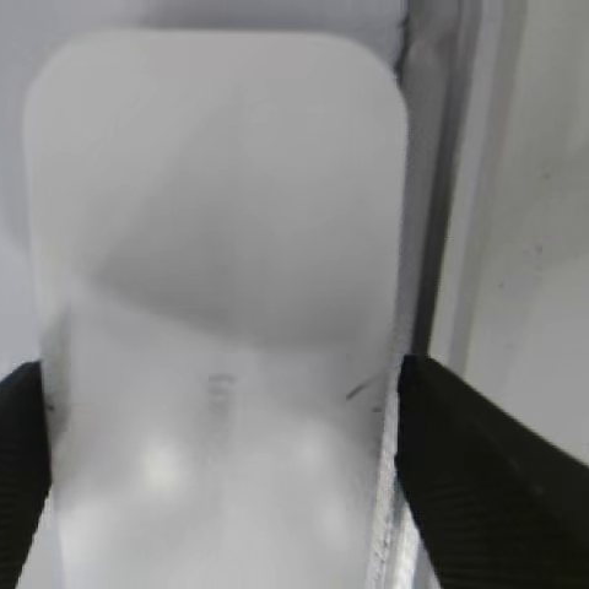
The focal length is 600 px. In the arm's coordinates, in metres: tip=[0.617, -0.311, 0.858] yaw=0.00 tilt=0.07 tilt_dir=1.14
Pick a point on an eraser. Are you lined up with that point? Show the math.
Eraser: at (217, 271)
Where the gripper would land: (225, 398)
Offset right in the image ≈ -0.002 m
Offset up in the image ≈ 0.030 m
Image right, in the arm's axes = (cos(yaw), sin(yaw)) = (cos(0.00), sin(0.00)) = (1.000, 0.000)
Image up, in the arm's axes = (-sin(yaw), cos(yaw)) = (0.000, 1.000)
Move = offset right × image right + offset up × image up = -0.002 × (1.000, 0.000) + 0.030 × (0.000, 1.000) = (-0.002, 0.030) m
Goal = tip + move = (0.617, -0.311) + (-0.002, 0.030) = (0.615, -0.281) m
Length of the move = √((-0.002)² + 0.030²) = 0.030 m
Lined up (within 0.02 m)? 0.030 ≥ 0.02, so no
